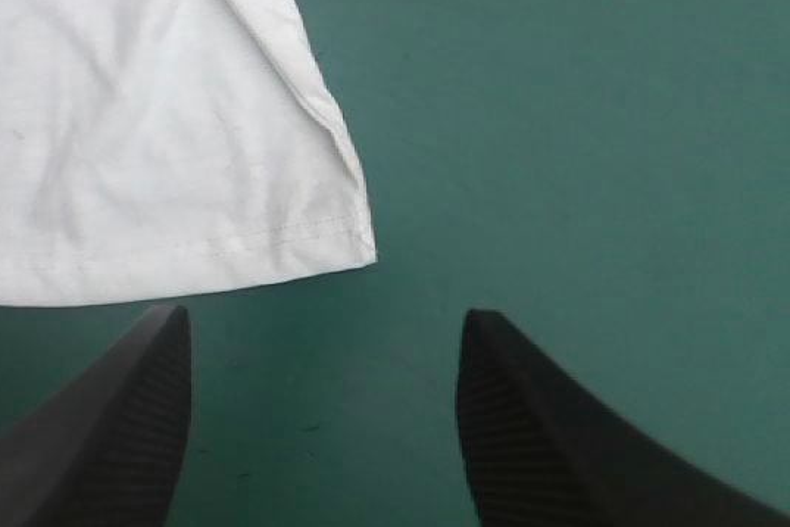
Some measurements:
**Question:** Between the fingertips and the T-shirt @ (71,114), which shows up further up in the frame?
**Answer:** the T-shirt @ (71,114)

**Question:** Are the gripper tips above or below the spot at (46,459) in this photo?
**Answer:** above

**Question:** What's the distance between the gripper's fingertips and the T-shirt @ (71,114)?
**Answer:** ~20.7 centimeters

